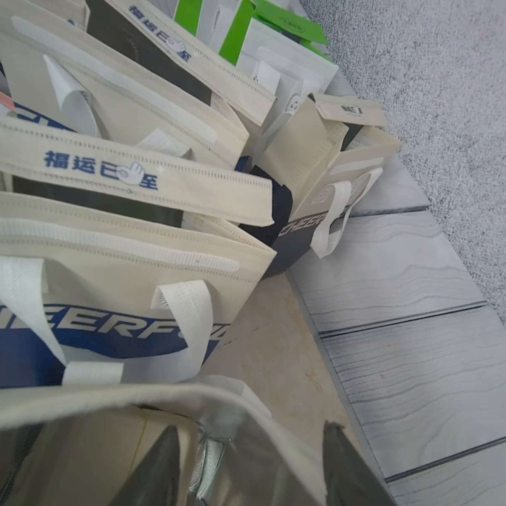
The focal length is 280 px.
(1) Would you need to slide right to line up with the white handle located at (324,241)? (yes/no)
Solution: Yes
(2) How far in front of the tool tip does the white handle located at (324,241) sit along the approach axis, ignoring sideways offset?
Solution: Around 249 millimeters forward.
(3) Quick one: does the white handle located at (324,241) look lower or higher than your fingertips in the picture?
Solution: The white handle located at (324,241) is higher in the picture.
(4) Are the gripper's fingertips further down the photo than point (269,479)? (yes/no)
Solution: No.
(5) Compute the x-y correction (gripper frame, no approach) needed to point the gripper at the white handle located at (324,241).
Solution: Move 81 millimeters right and 34 millimeters down.
